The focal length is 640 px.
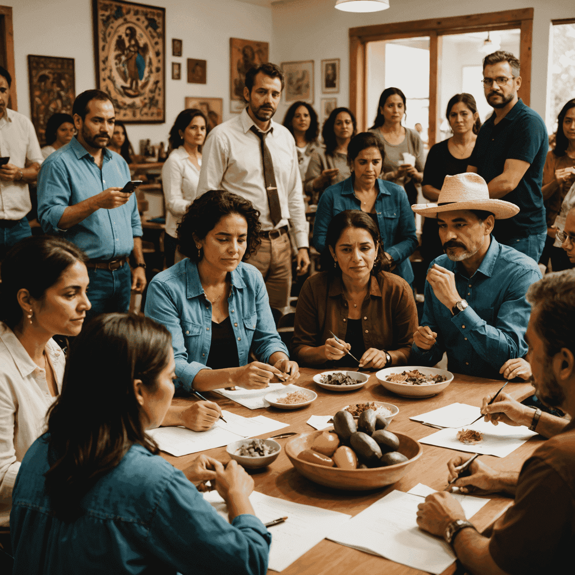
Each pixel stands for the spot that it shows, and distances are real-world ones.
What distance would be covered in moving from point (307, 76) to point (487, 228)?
627 centimetres

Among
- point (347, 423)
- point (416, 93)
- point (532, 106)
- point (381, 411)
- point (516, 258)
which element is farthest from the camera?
point (416, 93)

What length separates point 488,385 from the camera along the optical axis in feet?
7.70

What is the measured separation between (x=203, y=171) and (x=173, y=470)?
299cm

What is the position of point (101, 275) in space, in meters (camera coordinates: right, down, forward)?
(-0.99, -0.06, 3.44)

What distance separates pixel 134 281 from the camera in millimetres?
3785

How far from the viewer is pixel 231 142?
389cm

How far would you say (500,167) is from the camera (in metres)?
3.57

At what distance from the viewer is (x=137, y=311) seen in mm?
6191

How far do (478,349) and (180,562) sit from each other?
5.31 feet

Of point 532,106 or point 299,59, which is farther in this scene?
point 299,59

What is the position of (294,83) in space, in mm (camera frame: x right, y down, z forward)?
(87, -2720, 8578)

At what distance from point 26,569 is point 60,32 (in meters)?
6.52

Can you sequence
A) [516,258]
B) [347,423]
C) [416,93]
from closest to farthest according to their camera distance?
1. [347,423]
2. [516,258]
3. [416,93]

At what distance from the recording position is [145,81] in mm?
7512

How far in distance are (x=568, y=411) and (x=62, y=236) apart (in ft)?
9.26

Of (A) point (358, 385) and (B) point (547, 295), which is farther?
(A) point (358, 385)

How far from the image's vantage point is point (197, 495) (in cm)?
117

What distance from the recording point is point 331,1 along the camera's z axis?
26.5 ft

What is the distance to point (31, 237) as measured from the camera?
5.91 ft

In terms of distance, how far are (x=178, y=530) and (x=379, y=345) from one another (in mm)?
1834

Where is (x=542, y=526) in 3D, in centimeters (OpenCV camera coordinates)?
(43, 40, 108)

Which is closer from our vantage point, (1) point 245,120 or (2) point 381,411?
(2) point 381,411
